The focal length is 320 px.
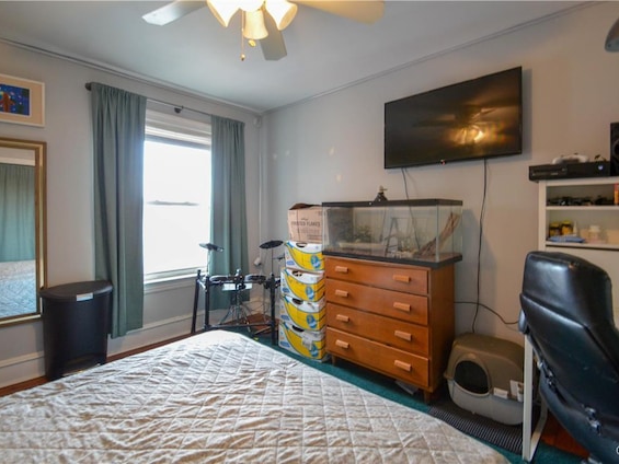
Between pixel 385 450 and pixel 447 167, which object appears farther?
pixel 447 167

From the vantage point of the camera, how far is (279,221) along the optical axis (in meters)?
3.91

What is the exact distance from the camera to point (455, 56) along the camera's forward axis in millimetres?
2469

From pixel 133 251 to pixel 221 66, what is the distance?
181 cm

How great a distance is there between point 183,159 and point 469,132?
8.89 ft

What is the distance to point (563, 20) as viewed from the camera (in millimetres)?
2041

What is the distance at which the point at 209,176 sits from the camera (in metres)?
3.57

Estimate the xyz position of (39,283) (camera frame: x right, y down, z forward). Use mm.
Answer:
(-2068, 399, 2437)

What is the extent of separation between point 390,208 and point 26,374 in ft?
10.1

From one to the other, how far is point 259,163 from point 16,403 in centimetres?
327

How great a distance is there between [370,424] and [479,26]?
2.50 m

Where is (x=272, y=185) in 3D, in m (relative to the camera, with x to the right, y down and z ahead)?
(-0.46, -0.58, 3.97)

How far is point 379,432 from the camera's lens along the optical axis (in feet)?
3.16

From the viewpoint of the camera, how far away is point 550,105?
6.87 ft

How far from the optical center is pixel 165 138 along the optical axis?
3.23 m

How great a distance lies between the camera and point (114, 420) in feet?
3.35

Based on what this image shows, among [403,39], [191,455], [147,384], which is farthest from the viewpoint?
[403,39]

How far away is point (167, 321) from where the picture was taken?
3.25m

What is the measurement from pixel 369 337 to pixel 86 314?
2135 millimetres

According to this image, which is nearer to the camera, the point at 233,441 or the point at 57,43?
the point at 233,441

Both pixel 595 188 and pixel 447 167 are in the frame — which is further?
pixel 447 167

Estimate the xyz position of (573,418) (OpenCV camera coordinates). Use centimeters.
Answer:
(95, 68, 118)

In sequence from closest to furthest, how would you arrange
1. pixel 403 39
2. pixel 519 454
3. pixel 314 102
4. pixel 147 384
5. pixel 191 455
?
pixel 191 455 → pixel 147 384 → pixel 519 454 → pixel 403 39 → pixel 314 102
